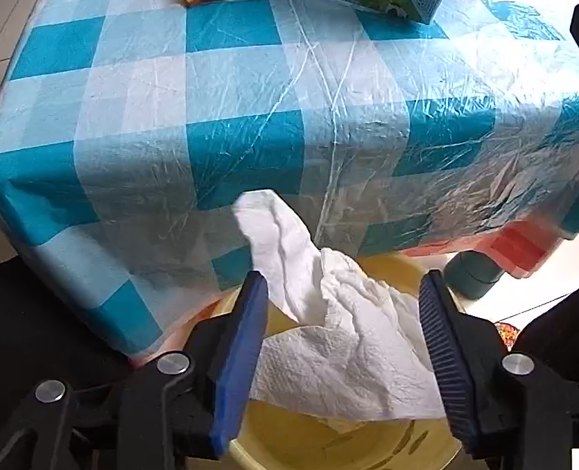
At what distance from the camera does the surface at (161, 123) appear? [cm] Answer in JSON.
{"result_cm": 18.7}
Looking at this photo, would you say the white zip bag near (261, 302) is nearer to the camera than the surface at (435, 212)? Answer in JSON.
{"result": null}
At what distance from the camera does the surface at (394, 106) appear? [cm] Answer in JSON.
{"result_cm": 20.1}
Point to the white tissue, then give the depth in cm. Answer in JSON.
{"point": [337, 340], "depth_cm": 13.3}
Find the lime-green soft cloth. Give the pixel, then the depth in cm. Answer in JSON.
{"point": null, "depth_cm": null}
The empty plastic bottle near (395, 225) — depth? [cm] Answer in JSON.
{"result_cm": null}
